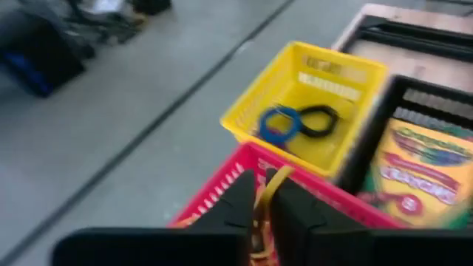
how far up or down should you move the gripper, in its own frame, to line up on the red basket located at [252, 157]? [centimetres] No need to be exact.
Go 3 centimetres down.
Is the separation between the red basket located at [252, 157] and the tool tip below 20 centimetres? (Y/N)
Y.
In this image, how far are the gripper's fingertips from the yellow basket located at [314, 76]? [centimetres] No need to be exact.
My estimate: 22 centimetres.
